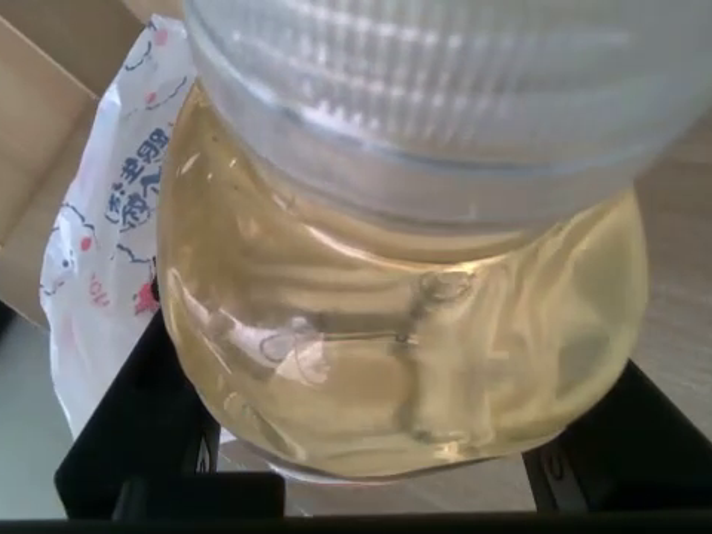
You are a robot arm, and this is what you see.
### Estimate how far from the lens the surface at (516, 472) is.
33.3 cm

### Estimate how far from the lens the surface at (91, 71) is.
68.9 cm

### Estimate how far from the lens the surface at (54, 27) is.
63.1 cm

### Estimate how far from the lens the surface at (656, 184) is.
38.7 cm

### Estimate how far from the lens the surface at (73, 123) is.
71.3 cm

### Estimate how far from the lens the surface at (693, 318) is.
34.2 cm

